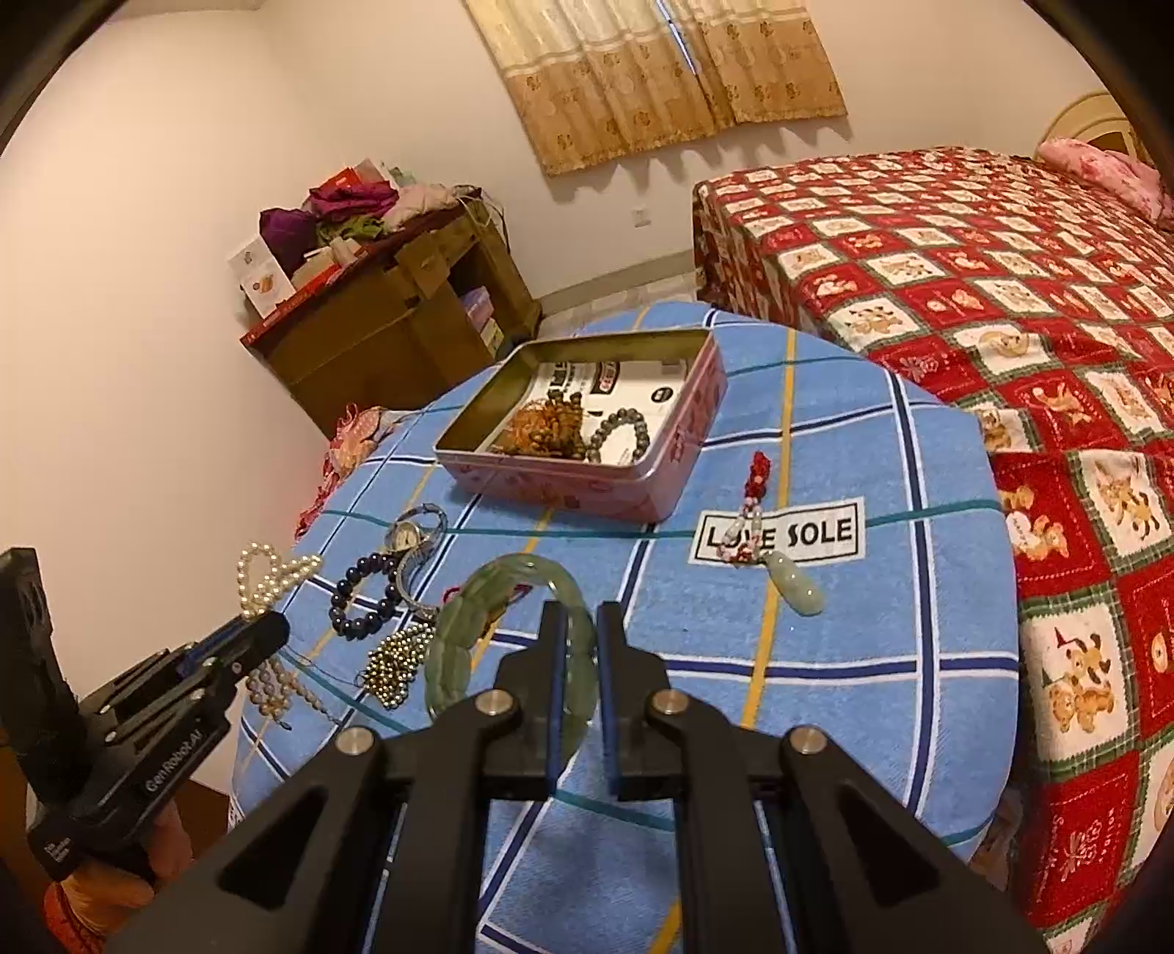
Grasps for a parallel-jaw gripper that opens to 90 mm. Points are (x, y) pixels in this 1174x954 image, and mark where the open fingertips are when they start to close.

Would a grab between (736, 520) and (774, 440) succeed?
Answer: No

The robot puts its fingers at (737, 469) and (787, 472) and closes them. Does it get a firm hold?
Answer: Yes

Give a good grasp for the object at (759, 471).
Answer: [[734, 474], [786, 480]]

